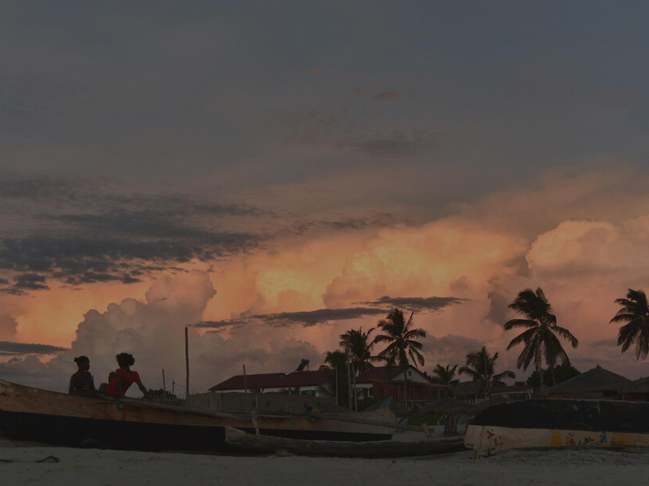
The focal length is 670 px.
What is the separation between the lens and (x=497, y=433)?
1283cm

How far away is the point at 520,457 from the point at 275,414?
641 cm

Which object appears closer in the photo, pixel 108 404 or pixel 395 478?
pixel 395 478

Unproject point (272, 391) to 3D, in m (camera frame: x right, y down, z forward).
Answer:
(-5.30, 15.20, 68.59)

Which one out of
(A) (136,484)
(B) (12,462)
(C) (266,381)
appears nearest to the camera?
(A) (136,484)

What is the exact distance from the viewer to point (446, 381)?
252ft

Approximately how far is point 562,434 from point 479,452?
1.57 meters

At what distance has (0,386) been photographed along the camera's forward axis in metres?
12.4

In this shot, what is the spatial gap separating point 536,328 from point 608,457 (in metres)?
34.8

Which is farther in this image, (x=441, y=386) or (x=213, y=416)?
(x=441, y=386)

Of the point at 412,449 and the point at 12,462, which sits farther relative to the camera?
the point at 412,449

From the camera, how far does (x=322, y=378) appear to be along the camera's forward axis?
68154mm

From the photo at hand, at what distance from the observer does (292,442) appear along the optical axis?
43.5 feet

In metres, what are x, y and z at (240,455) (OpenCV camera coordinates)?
(-1.71, 4.33, 13.66)

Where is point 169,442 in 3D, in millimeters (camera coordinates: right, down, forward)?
(-3153, 4053, 13639)

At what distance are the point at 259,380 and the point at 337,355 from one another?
383 inches

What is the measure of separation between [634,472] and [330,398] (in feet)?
165

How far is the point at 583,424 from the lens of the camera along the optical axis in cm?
1290

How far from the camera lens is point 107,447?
12.9m

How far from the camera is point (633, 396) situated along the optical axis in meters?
38.7

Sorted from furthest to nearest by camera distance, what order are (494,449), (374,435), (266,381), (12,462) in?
1. (266,381)
2. (374,435)
3. (494,449)
4. (12,462)

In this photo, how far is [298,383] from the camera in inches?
2689

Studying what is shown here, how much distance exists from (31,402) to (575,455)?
9.75 metres
